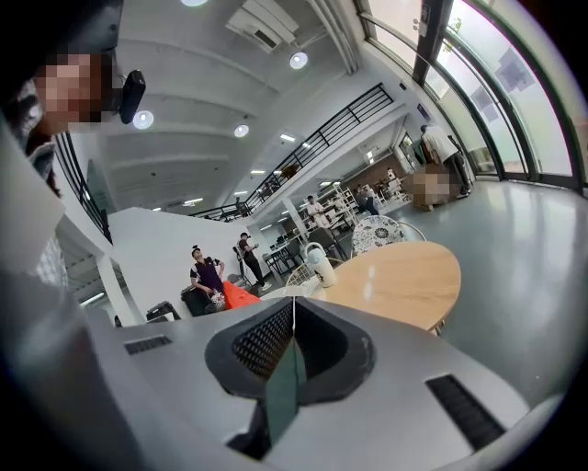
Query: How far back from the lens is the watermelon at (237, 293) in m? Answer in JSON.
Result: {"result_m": 0.14}
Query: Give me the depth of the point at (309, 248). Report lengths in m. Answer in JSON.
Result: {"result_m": 0.64}
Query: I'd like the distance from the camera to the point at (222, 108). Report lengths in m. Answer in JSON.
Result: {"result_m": 3.14}
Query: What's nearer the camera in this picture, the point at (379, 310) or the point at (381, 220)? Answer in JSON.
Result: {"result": "point at (379, 310)"}
